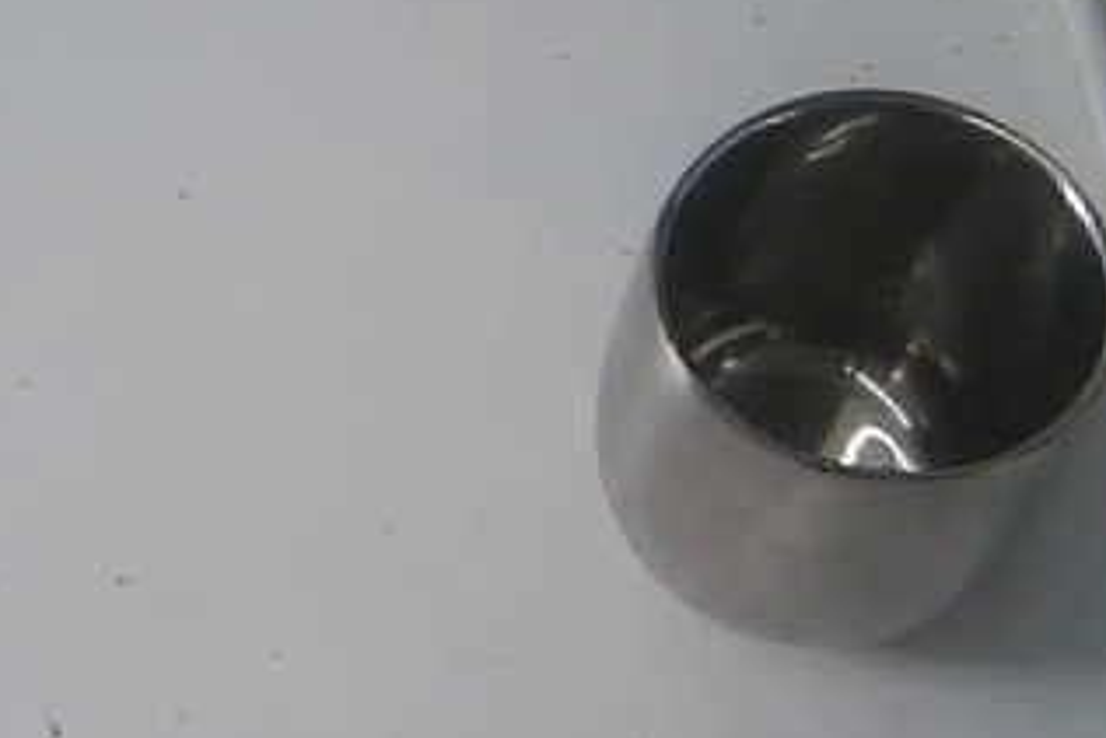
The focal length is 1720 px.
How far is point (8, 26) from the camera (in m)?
0.374
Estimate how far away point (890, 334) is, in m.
0.304
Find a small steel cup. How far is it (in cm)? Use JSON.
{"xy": [869, 330], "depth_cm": 30.6}
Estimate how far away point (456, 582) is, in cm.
31.5
